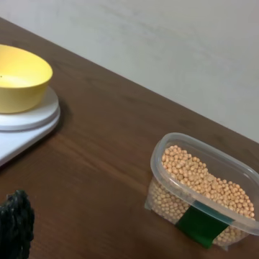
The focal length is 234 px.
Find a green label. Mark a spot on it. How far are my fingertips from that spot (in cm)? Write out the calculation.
Where the fingertips would meet: at (142, 214), depth ~ 9.5 cm
Green label: at (200, 224), depth ~ 26.6 cm
Forward = object depth - fingertip depth = 26.6 - 9.5 = 17.1 cm
Right of the fingertips ~ 6.6 cm
Down from the fingertips ~ 7.6 cm
Straight-line distance = sqrt(forward**2 + right**2 + down**2) = sqrt(17.1**2 + 6.6**2 + 7.6**2) = 19.8 cm
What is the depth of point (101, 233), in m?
0.252
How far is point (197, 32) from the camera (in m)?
0.525
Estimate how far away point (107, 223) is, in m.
0.264
